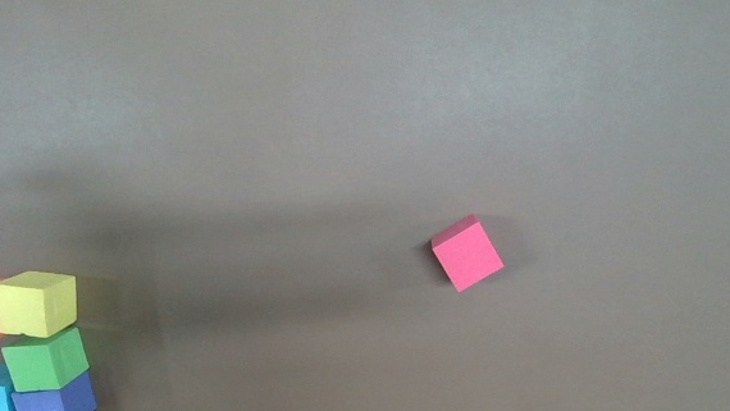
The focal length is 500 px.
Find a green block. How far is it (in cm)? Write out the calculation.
Position in the image: (41, 364)
Edge pixels: (41, 339), (51, 389)
Span in pixels = sqrt((51 - 41)**2 + (389 - 339)**2) = 51 px
Real span ~ 6.4 cm
Distance from the camera = focal length * real span / span in pixels = 500 * 6.4 / 51 = 62.7 cm
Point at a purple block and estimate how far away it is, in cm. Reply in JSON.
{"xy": [55, 409], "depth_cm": 61.2}
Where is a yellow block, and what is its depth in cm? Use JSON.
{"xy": [36, 302], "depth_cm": 56.8}
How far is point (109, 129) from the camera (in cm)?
58.5
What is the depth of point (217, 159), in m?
0.590
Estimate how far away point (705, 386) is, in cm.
64.6
